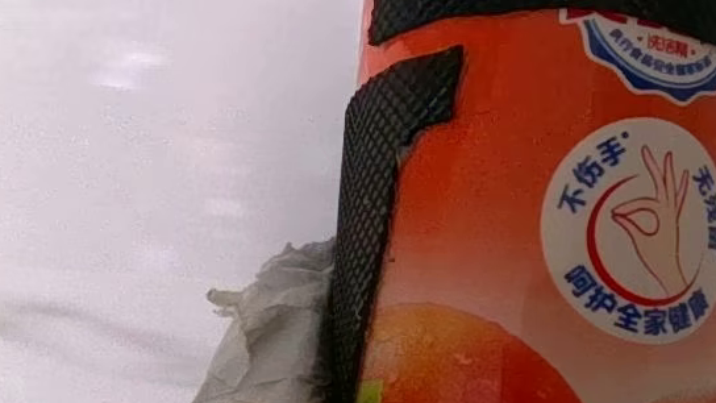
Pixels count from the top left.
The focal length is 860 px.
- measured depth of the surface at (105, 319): 42.8 centimeters
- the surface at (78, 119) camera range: 39.2 centimeters
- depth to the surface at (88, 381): 44.0 centimeters
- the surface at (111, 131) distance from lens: 39.3 centimeters
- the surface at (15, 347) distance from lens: 43.5 centimeters
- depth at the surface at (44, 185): 40.4 centimeters
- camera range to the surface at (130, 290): 42.2 centimeters
